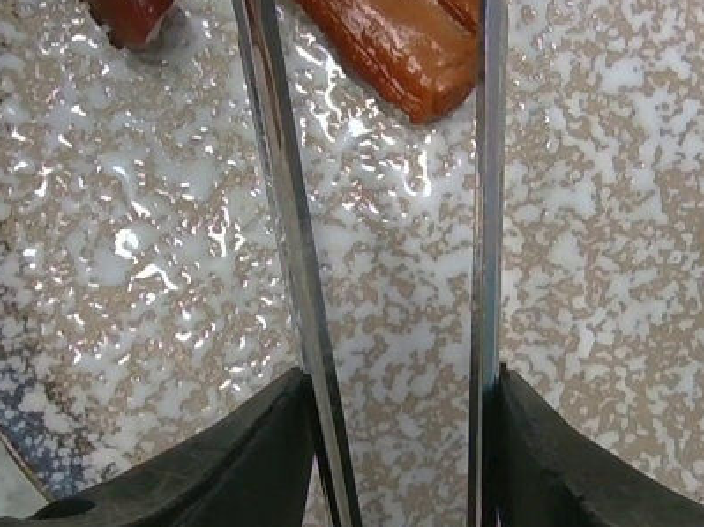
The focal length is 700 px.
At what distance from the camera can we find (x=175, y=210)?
179mm

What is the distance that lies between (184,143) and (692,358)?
14.5 cm

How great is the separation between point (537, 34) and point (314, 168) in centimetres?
6.6

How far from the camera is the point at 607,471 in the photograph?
0.083 meters

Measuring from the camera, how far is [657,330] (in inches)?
7.05

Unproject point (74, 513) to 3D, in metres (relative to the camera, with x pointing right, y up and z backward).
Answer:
(-0.028, -0.026, -0.073)

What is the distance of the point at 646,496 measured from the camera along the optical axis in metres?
0.074

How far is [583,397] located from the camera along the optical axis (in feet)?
0.593

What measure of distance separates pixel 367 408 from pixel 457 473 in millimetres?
30

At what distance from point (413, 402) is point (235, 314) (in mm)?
52

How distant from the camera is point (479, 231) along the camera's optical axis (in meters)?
0.179

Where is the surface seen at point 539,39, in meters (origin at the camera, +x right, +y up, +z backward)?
(0.048, 0.057, -0.175)

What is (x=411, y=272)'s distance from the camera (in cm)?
18.0

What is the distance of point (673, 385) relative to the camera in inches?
7.08

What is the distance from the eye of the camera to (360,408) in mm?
182

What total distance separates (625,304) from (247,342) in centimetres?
10.0

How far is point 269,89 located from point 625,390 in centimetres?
12.2

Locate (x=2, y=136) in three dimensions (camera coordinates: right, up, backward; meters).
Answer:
(-0.082, 0.030, -0.174)
